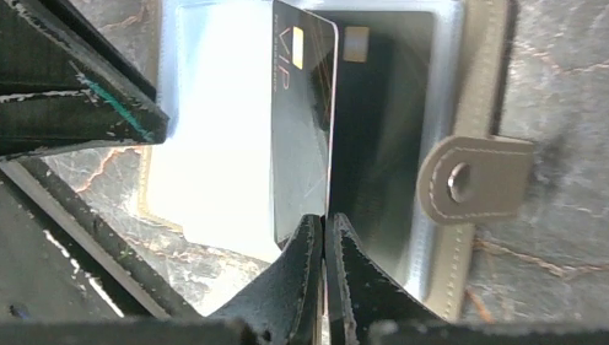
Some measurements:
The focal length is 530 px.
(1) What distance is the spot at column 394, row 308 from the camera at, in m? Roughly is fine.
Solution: I'd say 0.08 m.
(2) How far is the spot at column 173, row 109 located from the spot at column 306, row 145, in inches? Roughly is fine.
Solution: About 3 in.
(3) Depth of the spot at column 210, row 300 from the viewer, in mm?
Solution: 235 mm.
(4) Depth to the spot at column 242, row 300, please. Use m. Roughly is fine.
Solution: Somewhere near 0.09 m.
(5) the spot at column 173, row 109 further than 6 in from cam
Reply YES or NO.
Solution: YES
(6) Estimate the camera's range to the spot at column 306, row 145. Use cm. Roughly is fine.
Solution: Depth: 17 cm.
